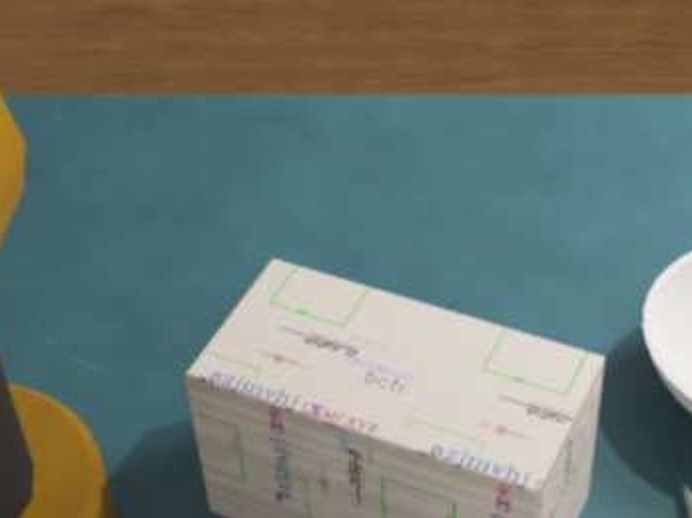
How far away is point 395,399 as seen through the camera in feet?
1.54

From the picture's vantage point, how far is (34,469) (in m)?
0.51

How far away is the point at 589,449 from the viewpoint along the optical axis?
50.4cm

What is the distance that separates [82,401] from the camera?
1.910 ft

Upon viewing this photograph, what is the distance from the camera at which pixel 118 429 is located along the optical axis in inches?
22.43

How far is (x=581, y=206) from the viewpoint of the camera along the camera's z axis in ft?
2.16
